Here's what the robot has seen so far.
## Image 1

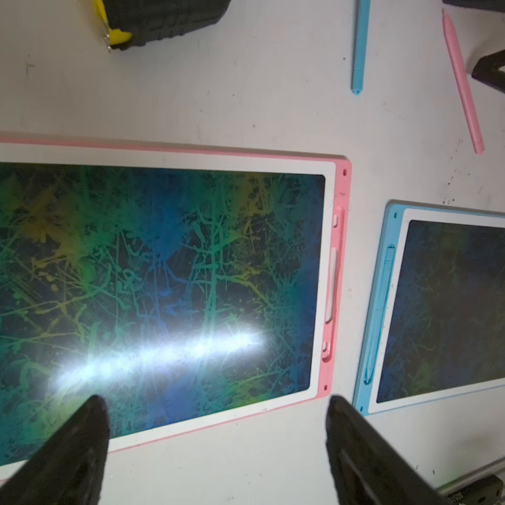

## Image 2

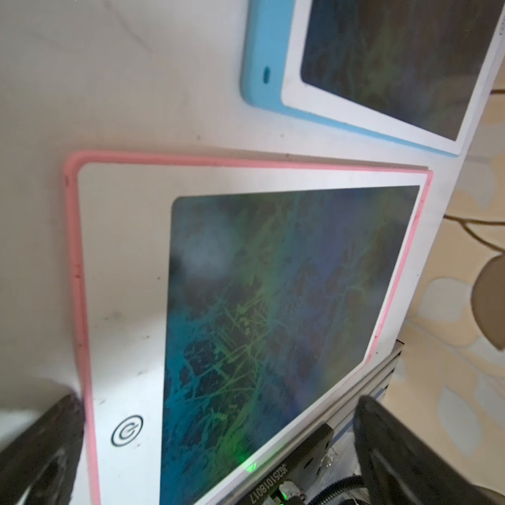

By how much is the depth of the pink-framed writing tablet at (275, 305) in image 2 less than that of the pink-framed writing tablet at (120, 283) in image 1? 0.033 m
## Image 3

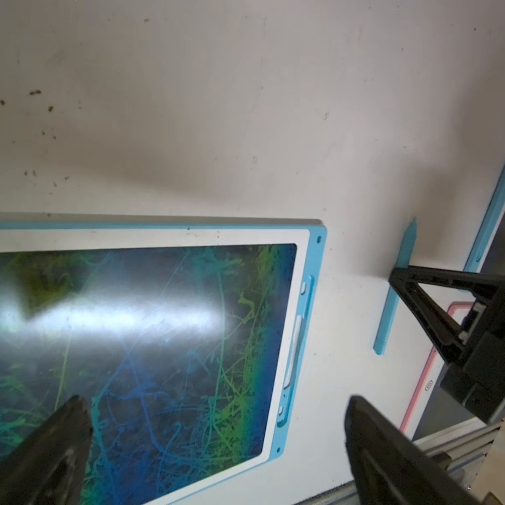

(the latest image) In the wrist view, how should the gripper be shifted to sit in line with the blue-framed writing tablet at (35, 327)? left by 0.083 m, then up by 0.001 m
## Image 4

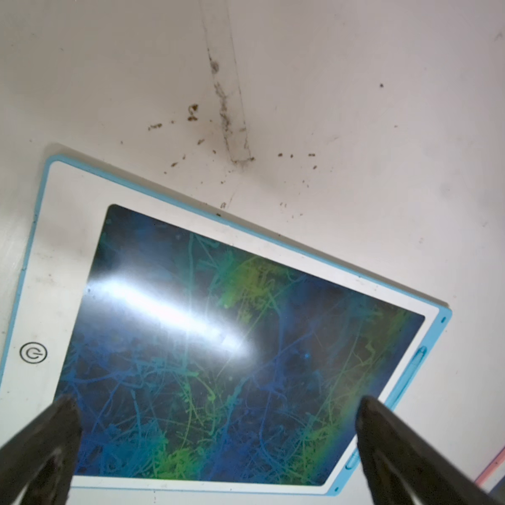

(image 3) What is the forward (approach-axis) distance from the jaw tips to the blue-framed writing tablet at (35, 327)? roughly 0.038 m
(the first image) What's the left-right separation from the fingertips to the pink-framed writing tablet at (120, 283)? left by 0.061 m
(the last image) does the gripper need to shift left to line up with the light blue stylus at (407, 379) no
